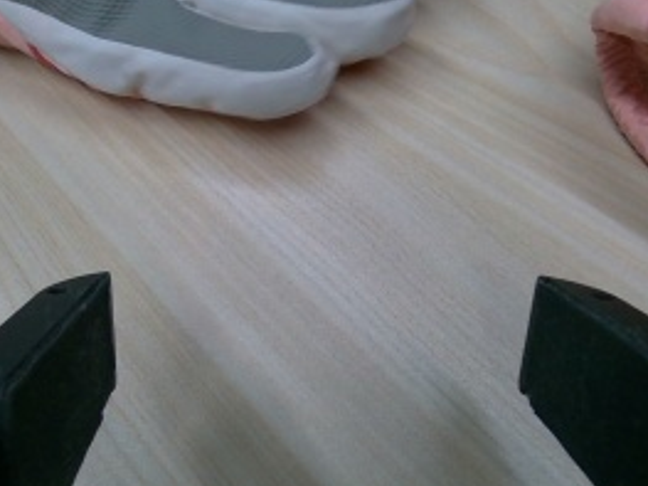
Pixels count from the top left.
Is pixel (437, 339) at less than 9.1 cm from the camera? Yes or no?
No.
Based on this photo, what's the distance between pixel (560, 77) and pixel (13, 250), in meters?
I'd say 0.167 m.
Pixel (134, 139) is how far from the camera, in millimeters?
Somewhere near 158 mm.
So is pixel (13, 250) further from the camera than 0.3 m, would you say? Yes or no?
No.
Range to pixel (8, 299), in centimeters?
It's 13.1 cm away.
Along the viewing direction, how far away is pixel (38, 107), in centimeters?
About 16.4 cm.
